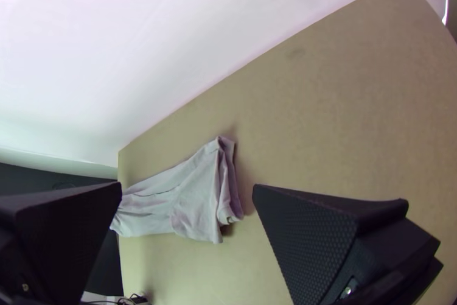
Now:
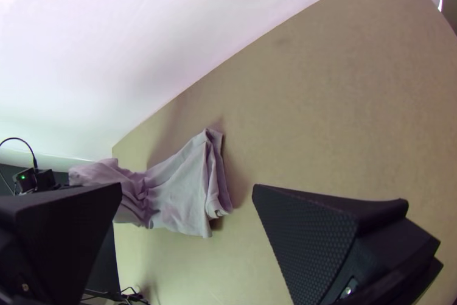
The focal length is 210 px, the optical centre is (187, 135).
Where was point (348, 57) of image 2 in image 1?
[358, 71]
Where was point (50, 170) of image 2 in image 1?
[55, 172]
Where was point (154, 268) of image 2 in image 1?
[161, 273]
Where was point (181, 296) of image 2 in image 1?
[188, 300]
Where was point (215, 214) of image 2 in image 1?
[227, 221]
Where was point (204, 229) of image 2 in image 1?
[215, 235]
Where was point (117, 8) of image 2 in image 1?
[132, 14]
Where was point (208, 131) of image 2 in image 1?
[220, 139]
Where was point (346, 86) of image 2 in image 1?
[355, 99]
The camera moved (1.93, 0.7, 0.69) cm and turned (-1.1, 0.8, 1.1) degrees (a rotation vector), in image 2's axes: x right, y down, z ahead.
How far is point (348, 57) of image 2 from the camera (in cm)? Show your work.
Same point in image 1: (358, 71)
Lens distortion: too large to triangulate
Depth ≈ 22.2 cm
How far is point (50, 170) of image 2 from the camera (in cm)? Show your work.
Same point in image 1: (55, 172)
Lens distortion: too large to triangulate
Depth ≈ 45.6 cm
